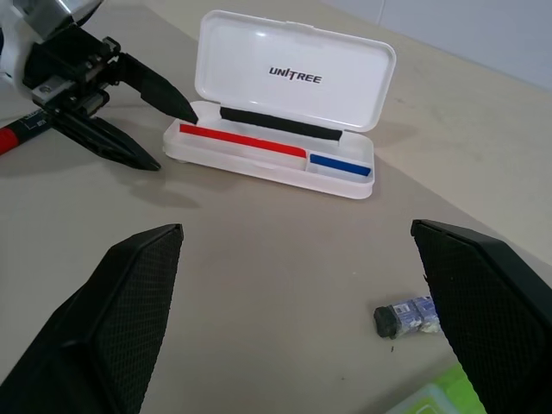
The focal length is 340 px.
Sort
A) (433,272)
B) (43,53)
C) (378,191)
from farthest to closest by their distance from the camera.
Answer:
(378,191) → (43,53) → (433,272)

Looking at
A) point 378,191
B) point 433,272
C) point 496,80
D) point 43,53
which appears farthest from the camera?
point 496,80

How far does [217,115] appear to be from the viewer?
0.34 metres

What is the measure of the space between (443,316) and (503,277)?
2.3cm

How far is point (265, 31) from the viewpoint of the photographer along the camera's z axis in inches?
11.80

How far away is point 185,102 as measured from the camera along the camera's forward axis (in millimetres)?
290

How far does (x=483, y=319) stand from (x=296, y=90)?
0.28 m

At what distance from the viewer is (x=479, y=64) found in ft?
1.80

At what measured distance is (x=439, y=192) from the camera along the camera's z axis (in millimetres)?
307

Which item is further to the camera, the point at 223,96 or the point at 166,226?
the point at 223,96

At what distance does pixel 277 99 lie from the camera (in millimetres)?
325

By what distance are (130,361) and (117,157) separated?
0.23 meters

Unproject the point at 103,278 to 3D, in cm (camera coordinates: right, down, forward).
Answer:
(-3.3, 1.4, 6.6)

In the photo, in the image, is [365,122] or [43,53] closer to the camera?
[43,53]

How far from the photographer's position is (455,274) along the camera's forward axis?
79 mm

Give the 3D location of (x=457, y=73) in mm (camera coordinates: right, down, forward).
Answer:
(285, -202, 512)

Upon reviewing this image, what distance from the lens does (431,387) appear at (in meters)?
0.18

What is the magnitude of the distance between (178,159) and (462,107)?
36.4 cm

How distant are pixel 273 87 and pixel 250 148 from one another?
0.07 m

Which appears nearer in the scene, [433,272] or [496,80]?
[433,272]

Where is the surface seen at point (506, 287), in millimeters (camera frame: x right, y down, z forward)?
(44, 15, 63)

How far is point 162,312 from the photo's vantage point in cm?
8.4
